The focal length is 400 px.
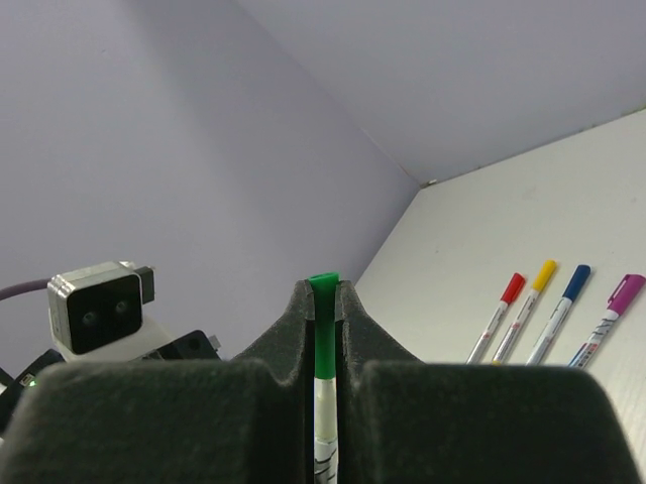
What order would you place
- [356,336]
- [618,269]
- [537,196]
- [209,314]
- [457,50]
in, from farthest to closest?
[209,314]
[457,50]
[537,196]
[618,269]
[356,336]

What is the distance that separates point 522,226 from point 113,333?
1.690 feet

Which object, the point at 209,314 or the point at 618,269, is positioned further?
the point at 209,314

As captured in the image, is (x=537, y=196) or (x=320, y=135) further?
(x=320, y=135)

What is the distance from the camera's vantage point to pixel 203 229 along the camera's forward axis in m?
0.800

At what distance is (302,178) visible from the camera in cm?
89.0

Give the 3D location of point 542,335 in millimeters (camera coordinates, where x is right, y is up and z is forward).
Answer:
(209, -86, 385)

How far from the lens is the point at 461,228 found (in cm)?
68.2

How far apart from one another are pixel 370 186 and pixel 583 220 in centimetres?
54.6

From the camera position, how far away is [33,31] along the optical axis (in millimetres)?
713

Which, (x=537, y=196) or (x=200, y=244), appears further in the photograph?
(x=200, y=244)

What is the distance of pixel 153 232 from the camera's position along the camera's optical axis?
2.505 ft

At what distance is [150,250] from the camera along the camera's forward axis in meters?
0.759

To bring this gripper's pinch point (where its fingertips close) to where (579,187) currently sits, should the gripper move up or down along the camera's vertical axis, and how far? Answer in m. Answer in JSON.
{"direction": "up", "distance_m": 0.094}

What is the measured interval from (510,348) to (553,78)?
435 millimetres

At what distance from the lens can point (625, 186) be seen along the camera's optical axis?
448mm

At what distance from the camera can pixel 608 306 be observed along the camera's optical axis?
362 mm

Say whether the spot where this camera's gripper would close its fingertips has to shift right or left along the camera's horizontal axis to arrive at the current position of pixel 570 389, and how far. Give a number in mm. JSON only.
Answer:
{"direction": "right", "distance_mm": 22}

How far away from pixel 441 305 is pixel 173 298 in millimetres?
506

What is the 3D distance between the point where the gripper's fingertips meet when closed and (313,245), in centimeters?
73.9

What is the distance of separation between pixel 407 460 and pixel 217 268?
81.0 centimetres

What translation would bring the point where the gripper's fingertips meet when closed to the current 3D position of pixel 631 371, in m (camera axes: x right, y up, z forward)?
(0.239, -0.082, 0.158)

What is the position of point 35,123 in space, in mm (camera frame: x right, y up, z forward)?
(-527, 223, 702)

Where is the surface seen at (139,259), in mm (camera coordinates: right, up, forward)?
(-360, -23, 747)

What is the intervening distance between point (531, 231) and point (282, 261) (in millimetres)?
502

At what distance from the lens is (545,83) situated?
0.611 metres

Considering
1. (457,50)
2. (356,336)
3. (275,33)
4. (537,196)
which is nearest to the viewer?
(356,336)
